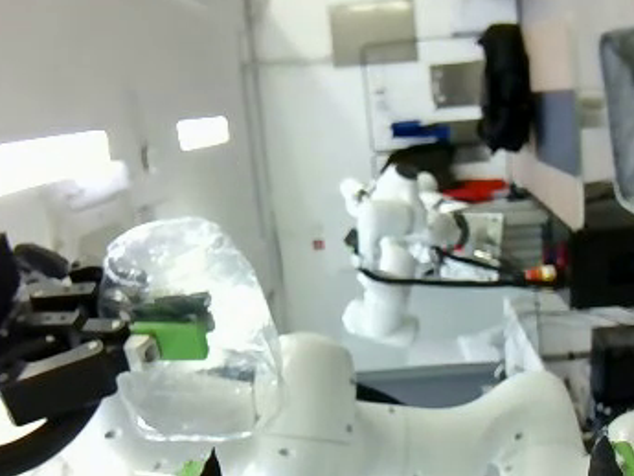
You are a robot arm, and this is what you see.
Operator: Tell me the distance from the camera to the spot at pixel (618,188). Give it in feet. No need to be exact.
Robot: 3
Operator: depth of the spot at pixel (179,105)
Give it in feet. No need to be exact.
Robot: 13
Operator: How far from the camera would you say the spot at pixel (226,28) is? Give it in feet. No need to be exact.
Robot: 16
